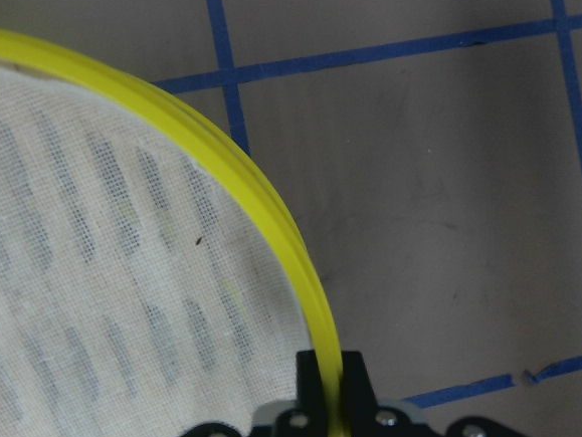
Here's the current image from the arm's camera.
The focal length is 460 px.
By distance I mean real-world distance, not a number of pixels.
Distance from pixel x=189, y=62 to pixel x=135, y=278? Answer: about 17.9 cm
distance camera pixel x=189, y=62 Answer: about 29.6 cm
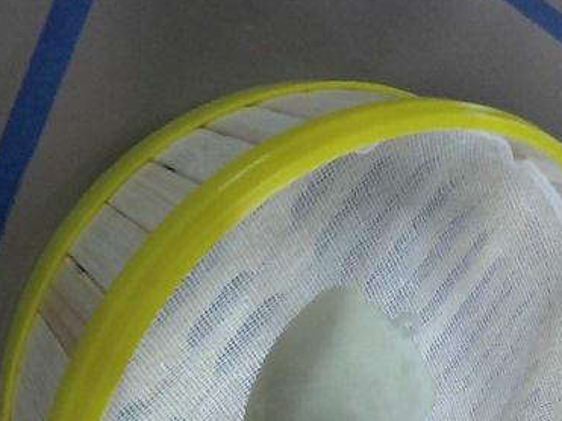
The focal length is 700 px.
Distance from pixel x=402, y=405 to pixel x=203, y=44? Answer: about 12.7 cm
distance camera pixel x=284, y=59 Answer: about 23.3 cm
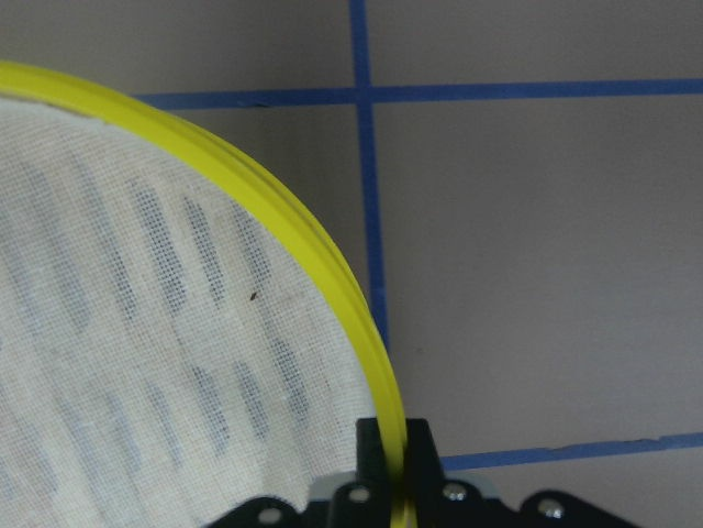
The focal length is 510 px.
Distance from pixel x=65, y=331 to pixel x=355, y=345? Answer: about 9.6 cm
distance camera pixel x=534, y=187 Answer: about 32.6 cm
